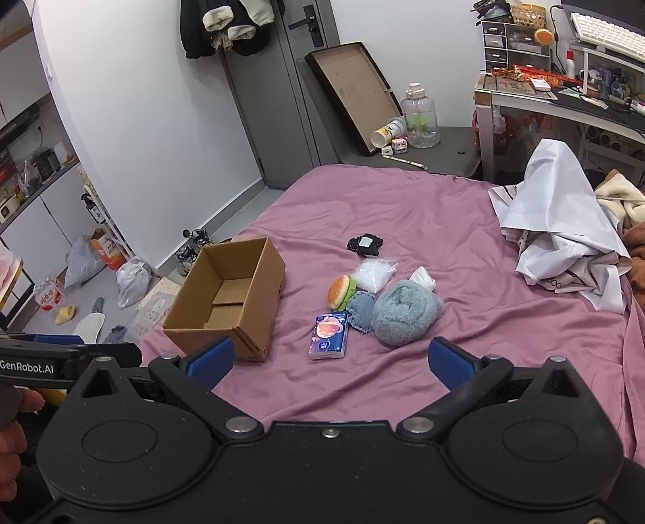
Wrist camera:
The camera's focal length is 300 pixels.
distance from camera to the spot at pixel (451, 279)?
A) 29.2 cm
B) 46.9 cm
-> B
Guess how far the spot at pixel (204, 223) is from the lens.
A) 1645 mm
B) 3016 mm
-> A
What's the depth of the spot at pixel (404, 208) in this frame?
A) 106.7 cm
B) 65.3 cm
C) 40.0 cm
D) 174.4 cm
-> B
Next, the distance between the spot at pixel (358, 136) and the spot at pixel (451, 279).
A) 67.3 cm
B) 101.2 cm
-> A
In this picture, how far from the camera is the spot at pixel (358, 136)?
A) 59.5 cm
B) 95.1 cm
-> B
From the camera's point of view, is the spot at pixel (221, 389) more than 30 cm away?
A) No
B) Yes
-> B
